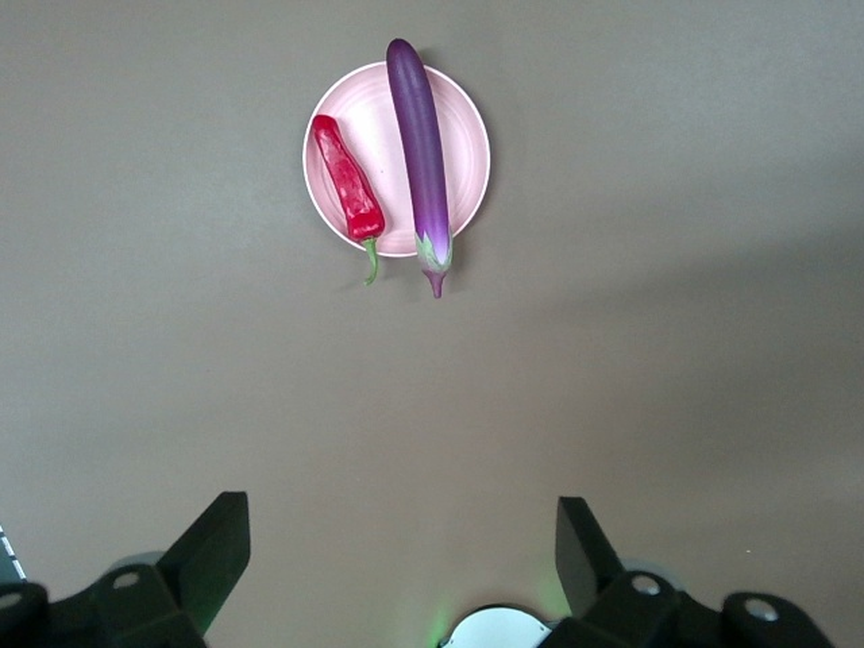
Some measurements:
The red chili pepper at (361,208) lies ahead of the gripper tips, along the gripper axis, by 39.7 centimetres.
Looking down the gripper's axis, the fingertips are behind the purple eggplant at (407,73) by 35.0 centimetres.
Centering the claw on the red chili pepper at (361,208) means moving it 6.9 centimetres to the left and 15.5 centimetres up.
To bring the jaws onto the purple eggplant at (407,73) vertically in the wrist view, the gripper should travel 27.3 centimetres up.
